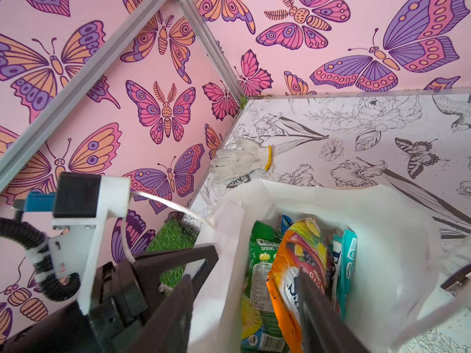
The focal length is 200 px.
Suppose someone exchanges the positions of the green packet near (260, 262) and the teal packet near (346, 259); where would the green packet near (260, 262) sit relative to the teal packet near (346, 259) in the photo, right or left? Right
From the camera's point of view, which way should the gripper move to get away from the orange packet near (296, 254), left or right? Left
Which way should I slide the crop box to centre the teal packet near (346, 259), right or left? Right
